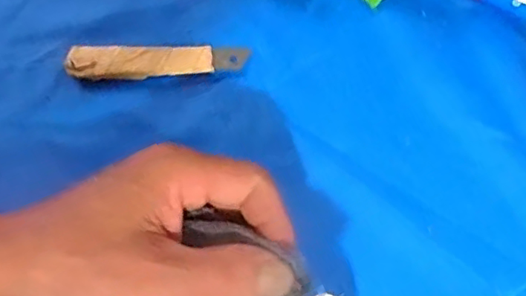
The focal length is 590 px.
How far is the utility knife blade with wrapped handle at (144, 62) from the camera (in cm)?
37.8
